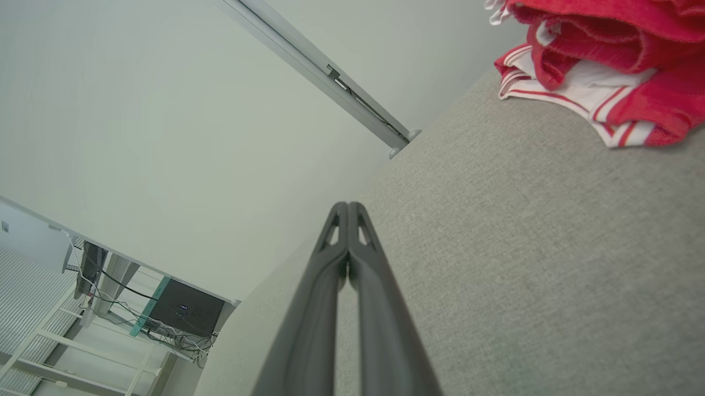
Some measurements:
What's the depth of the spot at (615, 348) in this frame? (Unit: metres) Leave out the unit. 0.113
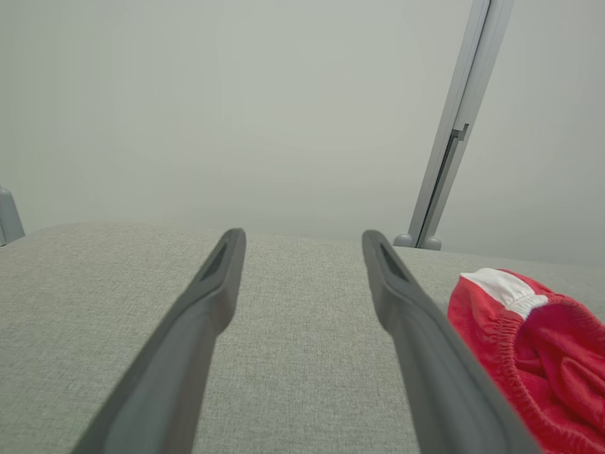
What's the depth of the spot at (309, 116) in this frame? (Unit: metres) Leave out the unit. 0.611
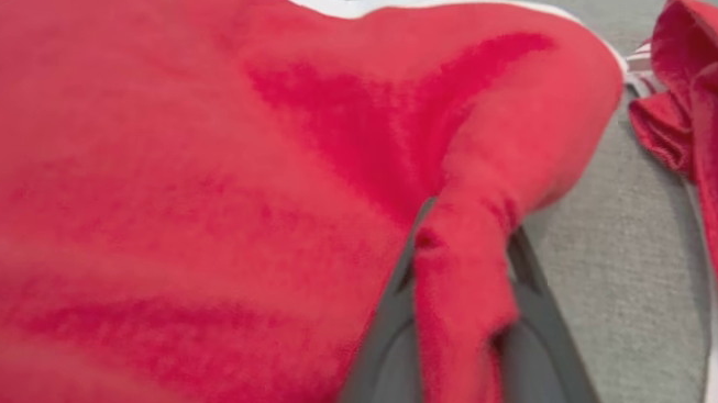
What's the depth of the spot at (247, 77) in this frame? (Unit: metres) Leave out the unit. 0.162
